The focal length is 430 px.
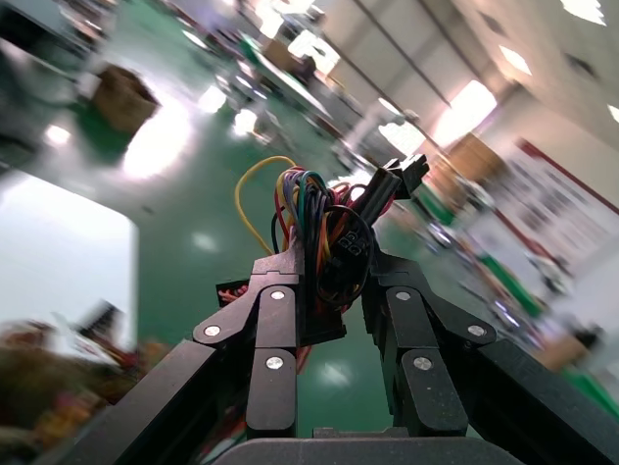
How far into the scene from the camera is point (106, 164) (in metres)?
2.668

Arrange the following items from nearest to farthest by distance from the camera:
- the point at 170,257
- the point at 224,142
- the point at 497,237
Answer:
the point at 170,257 → the point at 224,142 → the point at 497,237

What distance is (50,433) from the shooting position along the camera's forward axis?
397mm

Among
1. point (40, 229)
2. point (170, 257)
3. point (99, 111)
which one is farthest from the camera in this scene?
point (99, 111)

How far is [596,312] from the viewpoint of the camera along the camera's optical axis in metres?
5.672

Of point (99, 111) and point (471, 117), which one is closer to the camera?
point (99, 111)

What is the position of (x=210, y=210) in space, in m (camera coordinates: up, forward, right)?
(0.163, 3.169, -0.739)

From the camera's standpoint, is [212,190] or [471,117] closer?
[212,190]

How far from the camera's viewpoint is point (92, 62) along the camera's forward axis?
3493 millimetres

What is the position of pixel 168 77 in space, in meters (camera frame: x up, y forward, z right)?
(1.641, 4.529, -1.495)

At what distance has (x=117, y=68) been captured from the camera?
122.96 inches

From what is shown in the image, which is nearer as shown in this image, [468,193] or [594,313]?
[594,313]

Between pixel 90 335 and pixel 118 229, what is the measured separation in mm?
673

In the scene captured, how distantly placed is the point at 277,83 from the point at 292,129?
931 millimetres

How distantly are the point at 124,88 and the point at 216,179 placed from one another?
98.7 centimetres

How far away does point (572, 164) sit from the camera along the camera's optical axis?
21.639ft

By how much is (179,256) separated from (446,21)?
257.06 inches

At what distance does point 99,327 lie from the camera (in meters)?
0.515

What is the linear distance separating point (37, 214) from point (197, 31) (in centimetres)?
649.1

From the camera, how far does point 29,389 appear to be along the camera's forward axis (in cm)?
46.1

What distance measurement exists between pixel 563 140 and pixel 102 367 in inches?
307.23

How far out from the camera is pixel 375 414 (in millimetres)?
2828

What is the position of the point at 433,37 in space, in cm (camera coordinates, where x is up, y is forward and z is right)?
(326.1, 718.7, 207.5)
